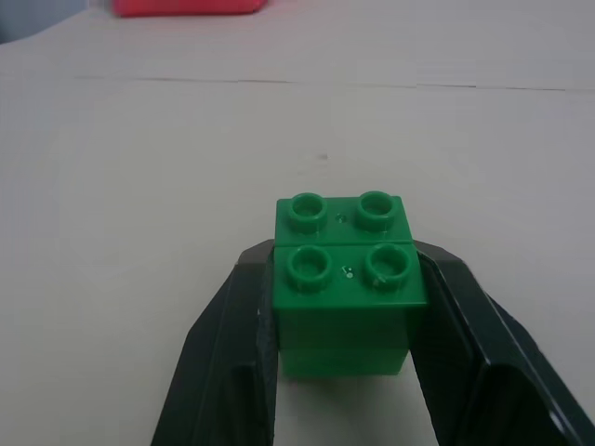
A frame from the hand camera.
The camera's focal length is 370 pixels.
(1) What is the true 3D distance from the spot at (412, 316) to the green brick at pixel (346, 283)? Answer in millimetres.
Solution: About 15 mm
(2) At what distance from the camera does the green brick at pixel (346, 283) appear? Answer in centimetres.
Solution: About 7.5 cm
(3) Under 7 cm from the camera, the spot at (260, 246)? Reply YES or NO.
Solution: NO
